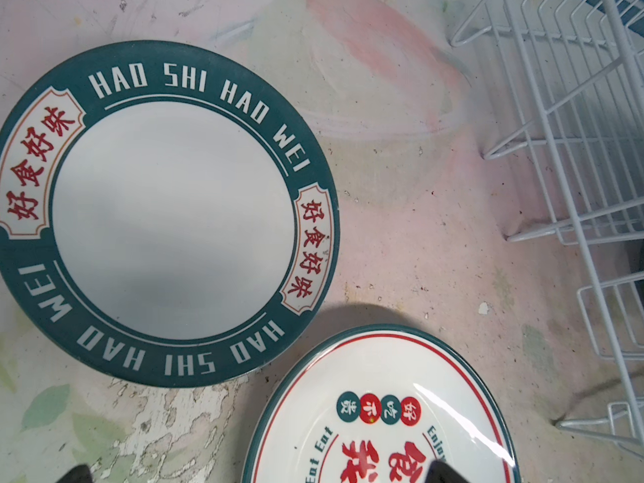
Q1. what is distance of the red-lettered plate at (375, 423) to the camera
Answer in centimetres.
A1. The red-lettered plate at (375, 423) lies at roughly 23 cm from the camera.

Q2. Find the distance between the spot at pixel (151, 30) and the camera. Answer in centimetres.
A2. From where the picture was taken, the spot at pixel (151, 30) is about 24 cm away.

Q3. What's the distance to the spot at pixel (456, 413) from the camera position? Answer in centimetres.
A3. The camera is separated from the spot at pixel (456, 413) by 25 cm.

Q4. Of the spot at pixel (371, 308) and the spot at pixel (237, 120), which sits deeper in the scene?
A4. Given the spot at pixel (371, 308) and the spot at pixel (237, 120), the farther one from the lens is the spot at pixel (371, 308).

